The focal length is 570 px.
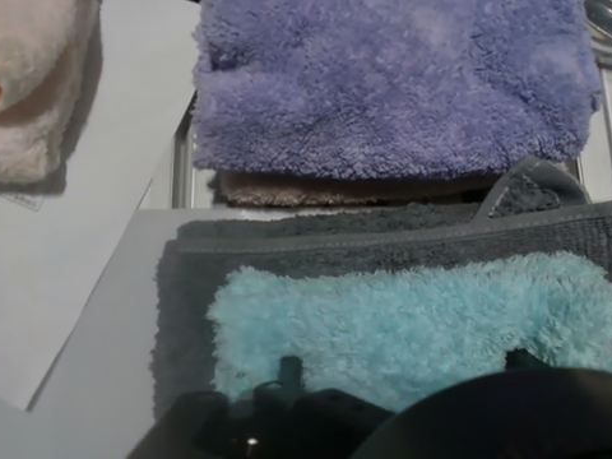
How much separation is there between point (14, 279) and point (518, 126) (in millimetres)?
226

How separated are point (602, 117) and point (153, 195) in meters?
0.220

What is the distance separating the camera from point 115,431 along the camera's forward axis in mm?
245

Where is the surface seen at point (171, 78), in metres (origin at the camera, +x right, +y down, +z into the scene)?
(-0.068, -0.076, 0.291)

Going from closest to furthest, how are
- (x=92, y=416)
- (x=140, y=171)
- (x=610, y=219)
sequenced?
(x=610, y=219)
(x=92, y=416)
(x=140, y=171)

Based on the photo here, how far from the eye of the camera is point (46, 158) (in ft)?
0.833

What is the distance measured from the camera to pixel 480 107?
22.1cm

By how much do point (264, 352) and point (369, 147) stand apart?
97 mm

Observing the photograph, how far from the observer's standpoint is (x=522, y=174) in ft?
0.749

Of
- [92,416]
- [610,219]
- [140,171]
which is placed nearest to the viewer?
[610,219]

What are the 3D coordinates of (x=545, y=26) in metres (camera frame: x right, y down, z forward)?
(0.089, -0.076, 0.217)

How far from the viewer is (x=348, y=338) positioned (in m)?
0.160

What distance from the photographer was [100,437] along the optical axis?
245 mm

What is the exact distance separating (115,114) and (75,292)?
0.090 m

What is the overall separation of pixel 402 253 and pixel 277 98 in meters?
0.075

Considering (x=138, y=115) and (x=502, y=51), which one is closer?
(x=502, y=51)

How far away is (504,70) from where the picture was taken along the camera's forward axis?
0.220 metres

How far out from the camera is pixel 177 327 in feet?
0.671

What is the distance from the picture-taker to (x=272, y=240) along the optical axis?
0.221 m

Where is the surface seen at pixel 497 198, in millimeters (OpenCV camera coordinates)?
(77, -12, 231)

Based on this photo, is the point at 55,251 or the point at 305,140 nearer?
the point at 305,140

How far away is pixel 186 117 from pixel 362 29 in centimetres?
11.0

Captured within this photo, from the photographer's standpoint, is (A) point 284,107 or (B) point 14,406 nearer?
(A) point 284,107
